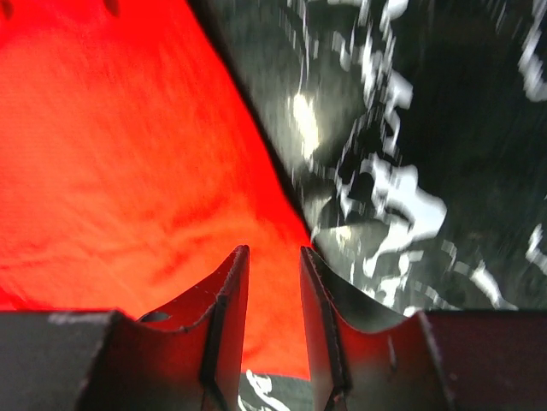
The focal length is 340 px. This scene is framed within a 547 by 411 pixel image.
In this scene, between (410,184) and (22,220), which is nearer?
(410,184)

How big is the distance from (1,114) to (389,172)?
0.792 feet

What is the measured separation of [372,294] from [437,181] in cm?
6.8

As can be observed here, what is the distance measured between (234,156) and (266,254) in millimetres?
57

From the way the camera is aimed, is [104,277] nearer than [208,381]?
No

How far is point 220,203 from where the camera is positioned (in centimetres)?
17.4

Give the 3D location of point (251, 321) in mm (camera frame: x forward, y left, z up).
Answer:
(221, 17, -74)

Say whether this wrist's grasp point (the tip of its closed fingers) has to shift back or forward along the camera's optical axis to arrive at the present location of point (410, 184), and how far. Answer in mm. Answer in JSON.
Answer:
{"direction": "back", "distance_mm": 21}

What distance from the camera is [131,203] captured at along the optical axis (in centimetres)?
20.8

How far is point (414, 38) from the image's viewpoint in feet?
0.337

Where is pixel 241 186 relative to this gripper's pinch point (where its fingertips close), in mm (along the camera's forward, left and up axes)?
(13, 15, 30)

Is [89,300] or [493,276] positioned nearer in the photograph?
[493,276]

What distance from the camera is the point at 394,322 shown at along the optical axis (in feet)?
0.222

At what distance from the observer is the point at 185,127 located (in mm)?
158

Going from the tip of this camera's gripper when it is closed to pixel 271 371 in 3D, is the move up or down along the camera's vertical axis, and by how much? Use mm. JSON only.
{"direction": "down", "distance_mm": 99}

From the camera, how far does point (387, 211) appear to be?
0.138 metres

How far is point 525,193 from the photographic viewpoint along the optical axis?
0.113 metres

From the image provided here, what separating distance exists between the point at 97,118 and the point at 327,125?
12.8 cm

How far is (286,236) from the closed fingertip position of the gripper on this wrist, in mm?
21

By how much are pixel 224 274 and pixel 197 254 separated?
0.103m

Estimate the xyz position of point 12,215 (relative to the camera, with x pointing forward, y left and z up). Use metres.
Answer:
(0.289, 0.231, -0.005)

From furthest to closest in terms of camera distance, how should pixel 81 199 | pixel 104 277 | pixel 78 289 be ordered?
pixel 78 289
pixel 104 277
pixel 81 199

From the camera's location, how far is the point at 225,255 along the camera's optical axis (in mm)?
196

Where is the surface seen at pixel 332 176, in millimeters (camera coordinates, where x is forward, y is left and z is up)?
(140, -23, 13)

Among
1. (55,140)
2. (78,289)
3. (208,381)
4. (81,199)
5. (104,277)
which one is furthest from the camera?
(78,289)

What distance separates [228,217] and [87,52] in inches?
4.12

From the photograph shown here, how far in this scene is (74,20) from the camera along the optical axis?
15.2 cm
